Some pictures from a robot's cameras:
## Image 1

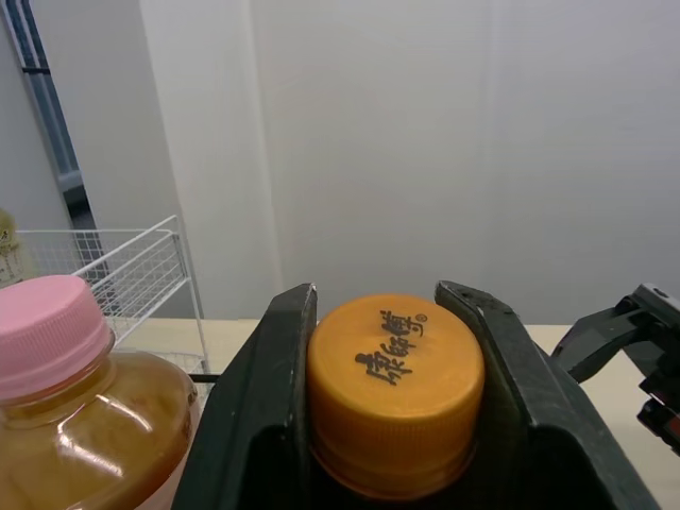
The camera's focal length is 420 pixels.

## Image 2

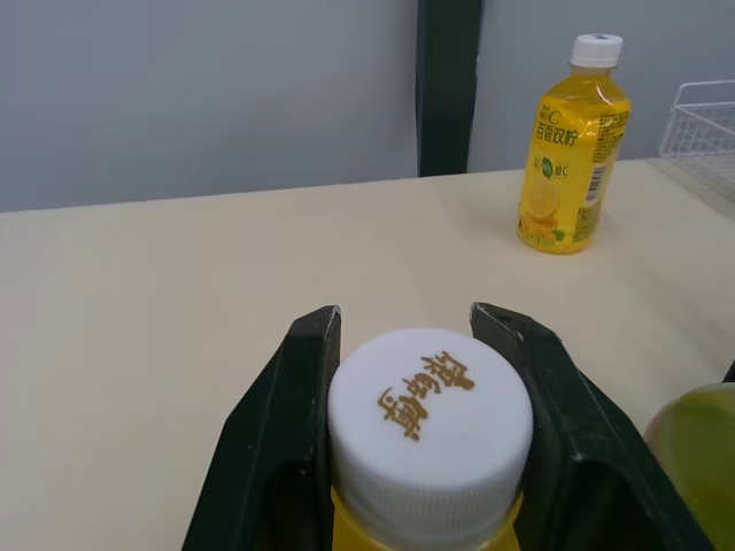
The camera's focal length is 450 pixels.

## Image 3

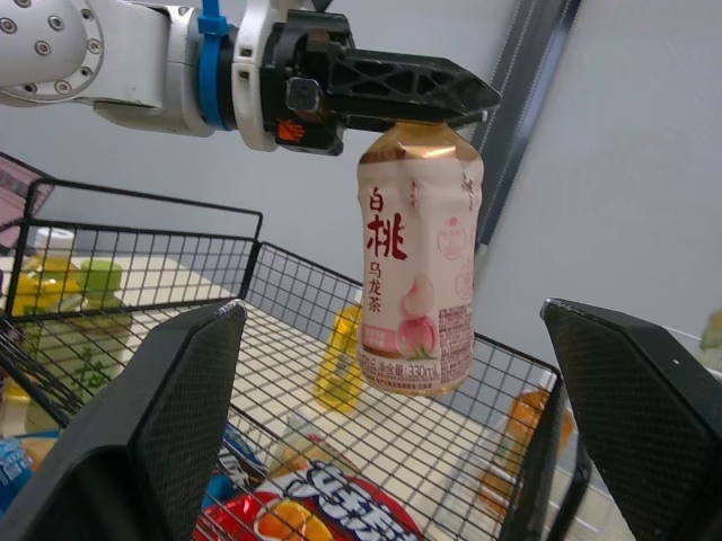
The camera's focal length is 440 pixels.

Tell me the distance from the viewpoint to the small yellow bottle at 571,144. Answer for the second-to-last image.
Approximately 32 cm
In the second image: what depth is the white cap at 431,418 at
Approximately 6 cm
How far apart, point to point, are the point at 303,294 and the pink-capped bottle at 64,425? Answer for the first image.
Approximately 7 cm
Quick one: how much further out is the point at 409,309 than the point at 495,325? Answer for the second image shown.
Approximately 24 cm
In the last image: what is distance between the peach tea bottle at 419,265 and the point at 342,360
Approximately 29 cm
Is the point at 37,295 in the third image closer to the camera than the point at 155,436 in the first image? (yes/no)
No
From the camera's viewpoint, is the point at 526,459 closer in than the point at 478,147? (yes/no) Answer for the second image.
Yes
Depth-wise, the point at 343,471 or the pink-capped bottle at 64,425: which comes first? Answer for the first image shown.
The point at 343,471
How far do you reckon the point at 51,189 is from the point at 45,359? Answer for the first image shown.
Approximately 87 cm
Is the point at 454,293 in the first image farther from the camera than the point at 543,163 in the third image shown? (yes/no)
No
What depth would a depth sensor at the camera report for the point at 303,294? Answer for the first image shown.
Approximately 8 cm
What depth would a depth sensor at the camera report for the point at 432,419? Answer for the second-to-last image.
Approximately 6 cm
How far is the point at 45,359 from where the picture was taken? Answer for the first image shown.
Approximately 9 cm
